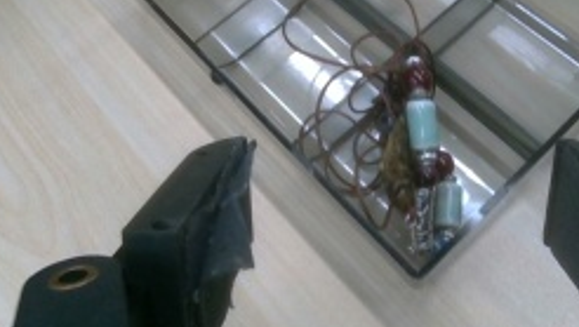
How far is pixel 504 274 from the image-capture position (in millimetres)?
168

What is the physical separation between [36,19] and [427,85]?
193 millimetres

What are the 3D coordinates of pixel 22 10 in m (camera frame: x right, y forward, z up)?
(-0.126, 0.256, 0.073)

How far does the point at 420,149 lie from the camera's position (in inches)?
6.09

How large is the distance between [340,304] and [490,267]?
53mm

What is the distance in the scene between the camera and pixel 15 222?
215 mm

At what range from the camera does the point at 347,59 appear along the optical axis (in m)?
0.209

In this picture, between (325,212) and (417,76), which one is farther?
(325,212)

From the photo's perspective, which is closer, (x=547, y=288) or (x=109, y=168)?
(x=547, y=288)

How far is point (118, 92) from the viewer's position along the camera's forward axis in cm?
22.7

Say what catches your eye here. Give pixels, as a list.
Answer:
- beaded cord necklace (408, 147)

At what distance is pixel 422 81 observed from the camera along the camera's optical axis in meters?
0.157

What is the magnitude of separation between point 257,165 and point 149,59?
7.3 cm

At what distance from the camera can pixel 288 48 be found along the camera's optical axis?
216 millimetres

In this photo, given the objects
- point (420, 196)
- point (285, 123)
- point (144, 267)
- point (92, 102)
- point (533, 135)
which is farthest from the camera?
point (92, 102)

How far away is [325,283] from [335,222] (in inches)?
0.86

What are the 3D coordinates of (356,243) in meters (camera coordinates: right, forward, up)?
(0.025, 0.183, -0.028)

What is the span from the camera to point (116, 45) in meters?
0.237
